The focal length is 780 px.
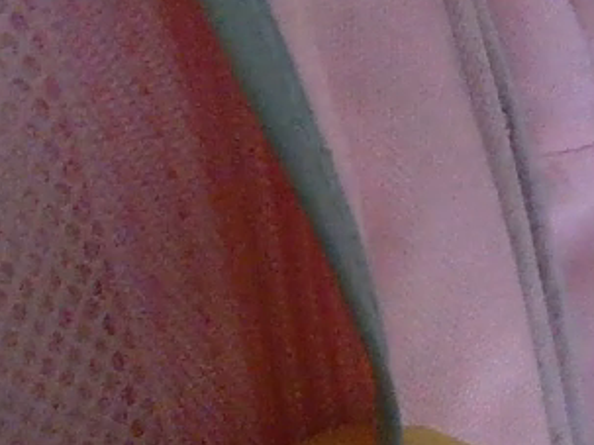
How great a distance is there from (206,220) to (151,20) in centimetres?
2.1

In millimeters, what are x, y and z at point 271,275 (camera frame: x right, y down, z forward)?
(-3, 6, 86)

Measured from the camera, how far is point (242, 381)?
0.278 ft

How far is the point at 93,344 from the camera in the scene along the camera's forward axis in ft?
0.25

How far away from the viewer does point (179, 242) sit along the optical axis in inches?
3.21

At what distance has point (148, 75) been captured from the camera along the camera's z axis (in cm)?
7.9

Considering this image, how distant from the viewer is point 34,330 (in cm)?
7.2

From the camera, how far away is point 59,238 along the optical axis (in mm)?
73

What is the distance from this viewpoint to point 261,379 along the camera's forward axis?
0.09 m

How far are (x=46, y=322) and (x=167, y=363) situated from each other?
0.51 inches

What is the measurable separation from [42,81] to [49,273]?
0.057 feet

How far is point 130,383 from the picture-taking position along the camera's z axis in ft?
0.25

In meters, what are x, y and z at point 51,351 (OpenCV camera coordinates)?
(-0.022, 0.012, 0.073)

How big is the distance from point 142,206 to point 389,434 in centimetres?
3.3

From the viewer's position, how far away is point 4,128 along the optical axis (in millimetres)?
70

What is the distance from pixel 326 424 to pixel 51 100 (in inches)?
1.77

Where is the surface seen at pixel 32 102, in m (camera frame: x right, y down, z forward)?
(-0.024, -0.011, 0.072)
